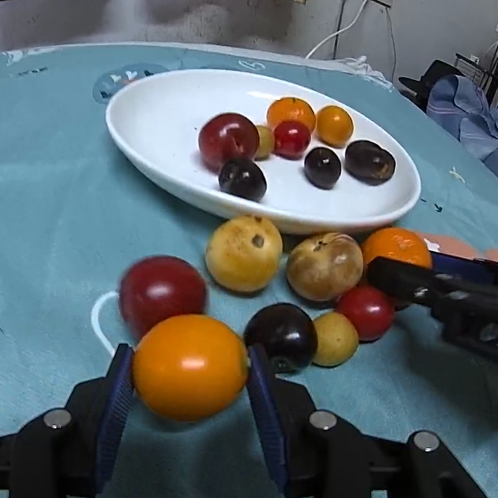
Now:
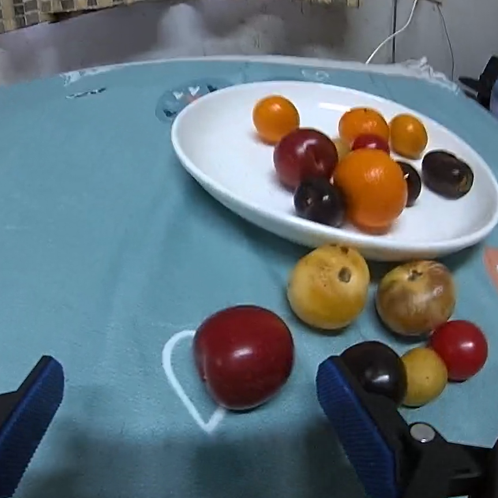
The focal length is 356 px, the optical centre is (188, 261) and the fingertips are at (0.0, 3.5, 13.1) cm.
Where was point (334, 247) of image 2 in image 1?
[249, 217]
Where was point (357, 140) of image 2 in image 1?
[279, 126]
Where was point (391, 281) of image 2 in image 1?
[298, 251]
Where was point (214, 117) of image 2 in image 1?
[147, 100]
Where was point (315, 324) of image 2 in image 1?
[232, 287]
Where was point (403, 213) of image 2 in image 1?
[321, 193]
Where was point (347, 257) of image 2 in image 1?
[260, 226]
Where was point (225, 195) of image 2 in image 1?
[151, 170]
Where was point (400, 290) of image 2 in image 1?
[304, 259]
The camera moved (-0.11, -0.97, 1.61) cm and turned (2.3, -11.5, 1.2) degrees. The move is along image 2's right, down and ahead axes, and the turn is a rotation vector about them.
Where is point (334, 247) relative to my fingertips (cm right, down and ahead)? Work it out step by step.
Match in image 1: (249, 217)
Lens distortion: small
With the camera's turn undone = (249, 217) rotated by (-2.3, 11.5, -1.2) degrees = (325, 227)
Parallax in y = 227 - 247 = -20 px
Pixels from centre = 227 - 261 = -34 px
Depth = (focal length · move down - pixels from centre · move ahead) / parallax = (356 · (-0.97) - (-34) · 1.61) / (-20) = (-345.32 - (-54.74)) / (-20) = -290.58 / (-20) = 14.5 cm
Right of the camera ≈ 6.3 cm
Down from the camera ≈ -0.6 cm
From the fingertips = (right, down, depth) - fingertips = (6.3, -0.6, 14.5) - (0.0, 3.5, 13.1) = (6.3, -4.1, 1.4) cm
If I closed now, would that point be between the fingertips? no
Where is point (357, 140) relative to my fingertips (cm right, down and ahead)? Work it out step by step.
Match in image 1: (279, 126)
Lens distortion: too large to triangulate
Estimated depth ≈ 23.2 cm
Right of the camera ≈ 12.5 cm
Down from the camera ≈ -9.0 cm
From the fingertips = (right, down, depth) - fingertips = (12.5, -9.0, 23.2) - (0.0, 3.5, 13.1) = (12.5, -12.5, 10.1) cm
If I closed now, would that point be between the fingertips? no
